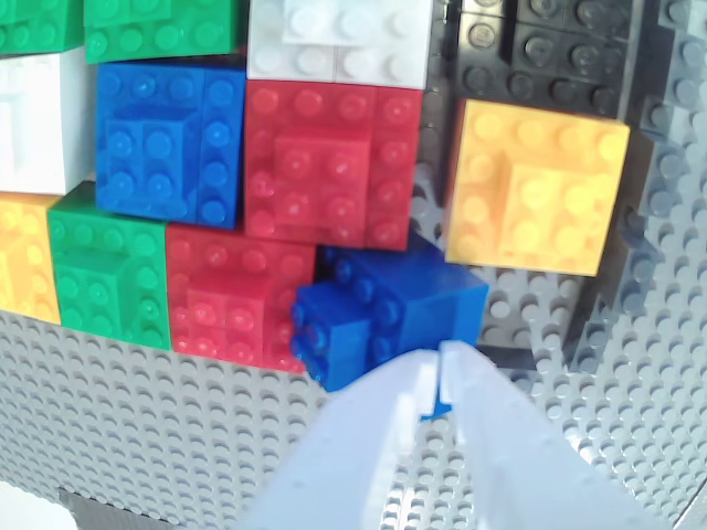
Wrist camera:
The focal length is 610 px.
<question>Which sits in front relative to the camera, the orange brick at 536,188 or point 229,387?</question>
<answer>The orange brick at 536,188 is closer to the camera.</answer>
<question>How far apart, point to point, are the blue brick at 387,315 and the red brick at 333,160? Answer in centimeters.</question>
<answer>About 3.0 centimeters apart.</answer>
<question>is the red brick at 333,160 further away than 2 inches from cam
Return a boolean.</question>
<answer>True</answer>
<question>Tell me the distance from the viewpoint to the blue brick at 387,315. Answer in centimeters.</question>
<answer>Close to 10.8 centimeters.</answer>
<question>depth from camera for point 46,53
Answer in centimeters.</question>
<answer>The depth is 10.1 centimeters.</answer>
